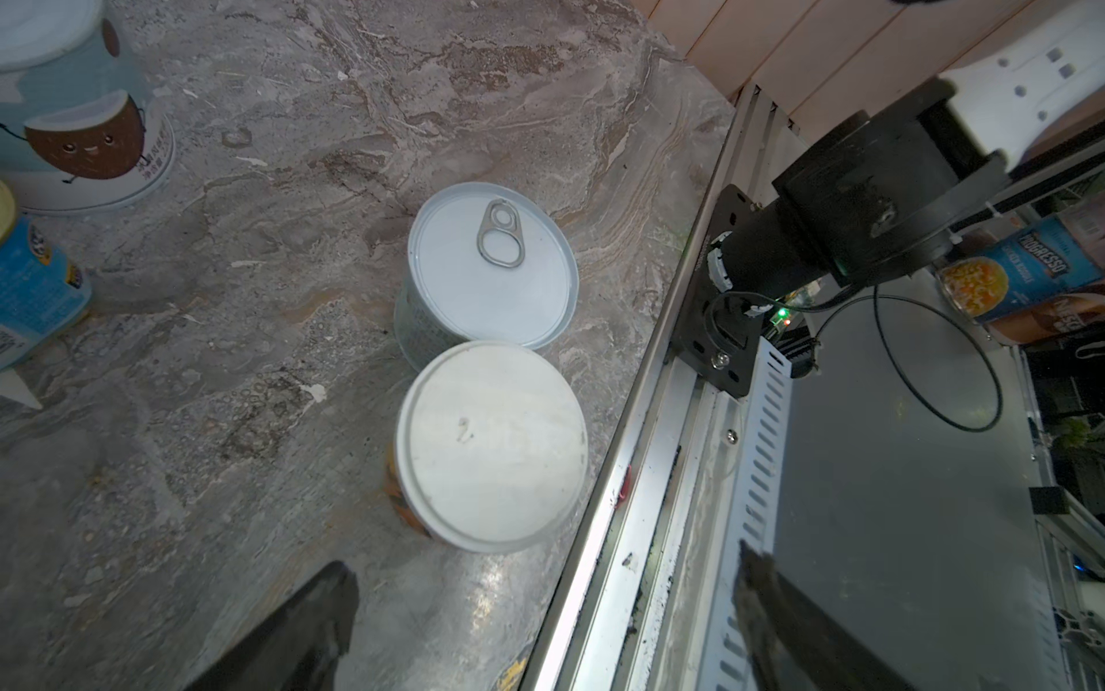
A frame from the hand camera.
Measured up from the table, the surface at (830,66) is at 5.7 centimeters.
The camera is 19.7 centimeters above the table.
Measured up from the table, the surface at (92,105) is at 4.5 centimeters.
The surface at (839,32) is 7.9 centimeters above the table.
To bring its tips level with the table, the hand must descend 10.0 centimeters.
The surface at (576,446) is 7.5 centimeters above the table.
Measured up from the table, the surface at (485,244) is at 6.0 centimeters.
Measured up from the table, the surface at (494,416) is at 7.5 centimeters.
